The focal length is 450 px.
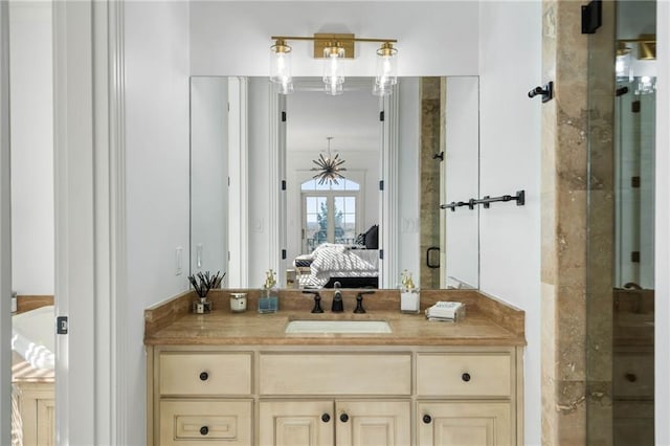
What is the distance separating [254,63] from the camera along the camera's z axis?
2.27 m

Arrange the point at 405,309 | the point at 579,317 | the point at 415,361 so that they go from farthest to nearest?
1. the point at 405,309
2. the point at 415,361
3. the point at 579,317

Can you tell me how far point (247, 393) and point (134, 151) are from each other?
0.99 metres

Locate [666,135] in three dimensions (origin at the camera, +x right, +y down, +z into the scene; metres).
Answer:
(0.78, -0.21, 1.06)

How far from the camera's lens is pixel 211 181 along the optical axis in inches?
92.1

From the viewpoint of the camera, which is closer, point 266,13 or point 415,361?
point 415,361

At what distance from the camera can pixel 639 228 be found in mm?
1185

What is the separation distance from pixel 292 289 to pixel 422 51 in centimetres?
138

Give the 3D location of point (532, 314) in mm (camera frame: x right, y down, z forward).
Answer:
(713, 331, 1609)

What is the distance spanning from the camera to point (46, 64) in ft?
8.35

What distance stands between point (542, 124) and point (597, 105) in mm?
175

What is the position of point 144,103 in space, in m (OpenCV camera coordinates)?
(-0.72, -0.45, 1.69)

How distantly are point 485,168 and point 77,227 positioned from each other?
1722 mm

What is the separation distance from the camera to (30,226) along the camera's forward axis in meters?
2.55

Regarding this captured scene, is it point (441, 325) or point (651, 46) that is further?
point (441, 325)

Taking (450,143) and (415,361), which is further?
(450,143)

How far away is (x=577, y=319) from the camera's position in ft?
4.64

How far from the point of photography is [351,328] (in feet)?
6.77

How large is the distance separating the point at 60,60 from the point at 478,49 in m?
1.84

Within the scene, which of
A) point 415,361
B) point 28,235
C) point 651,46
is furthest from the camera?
point 28,235

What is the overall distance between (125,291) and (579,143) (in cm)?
157

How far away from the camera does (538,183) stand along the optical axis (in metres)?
1.55

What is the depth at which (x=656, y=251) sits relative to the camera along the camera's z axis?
1099 millimetres
